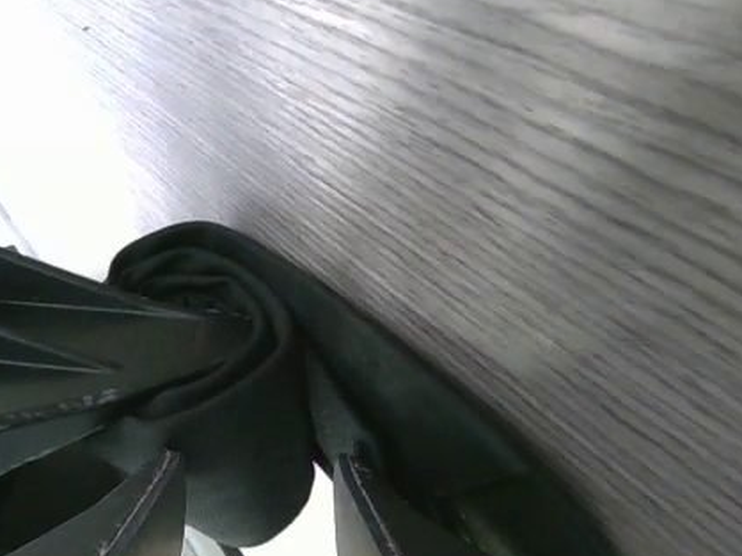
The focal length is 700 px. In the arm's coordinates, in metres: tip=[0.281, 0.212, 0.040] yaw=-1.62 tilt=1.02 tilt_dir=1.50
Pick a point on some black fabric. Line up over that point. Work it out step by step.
Black fabric: at (323, 386)
Going straight down, the gripper lands at: (340, 422)
Offset right in the image ≈ -0.007 m
Offset up in the image ≈ 0.005 m
Image right, in the arm's axes = (cos(yaw), sin(yaw)) = (cos(-1.62), sin(-1.62)) = (-0.049, -0.999)
Image up, in the arm's axes = (-sin(yaw), cos(yaw)) = (0.999, -0.049)
Move = offset right × image right + offset up × image up = -0.007 × (-0.049, -0.999) + 0.005 × (0.999, -0.049) = (0.005, 0.007) m
New position = tip + move = (0.281, 0.212) + (0.005, 0.007) = (0.286, 0.219) m
Length of the move = √(0.005² + 0.007²) = 0.009 m
Lined up to begin with (within 0.02 m)? 0.009 < 0.02, so yes
